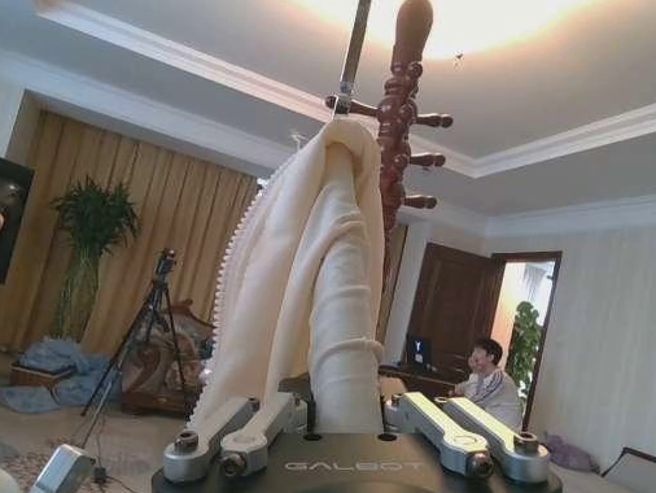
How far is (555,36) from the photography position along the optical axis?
96.32 inches

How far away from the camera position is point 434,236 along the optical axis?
5134 mm

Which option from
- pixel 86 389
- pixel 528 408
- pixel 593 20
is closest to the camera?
pixel 593 20

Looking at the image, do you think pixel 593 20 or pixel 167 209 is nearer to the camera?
pixel 593 20

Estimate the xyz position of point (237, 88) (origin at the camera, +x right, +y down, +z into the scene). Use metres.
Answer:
(-0.607, -1.059, 3.440)

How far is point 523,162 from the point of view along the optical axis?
12.176 feet

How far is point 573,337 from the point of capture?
4.112 meters

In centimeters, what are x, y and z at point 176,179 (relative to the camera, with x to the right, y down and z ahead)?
(-136.3, -60.2, 456.4)

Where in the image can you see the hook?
[357, 29]

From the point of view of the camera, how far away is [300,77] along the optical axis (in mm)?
3371

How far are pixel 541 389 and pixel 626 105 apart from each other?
244.7cm

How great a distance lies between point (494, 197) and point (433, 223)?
699 mm

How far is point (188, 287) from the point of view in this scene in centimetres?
450.6

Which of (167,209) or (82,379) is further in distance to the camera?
(167,209)

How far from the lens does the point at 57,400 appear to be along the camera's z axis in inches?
125.42

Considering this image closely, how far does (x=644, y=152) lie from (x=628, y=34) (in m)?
1.044

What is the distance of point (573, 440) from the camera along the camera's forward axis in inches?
152.03

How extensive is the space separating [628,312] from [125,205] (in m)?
3.963
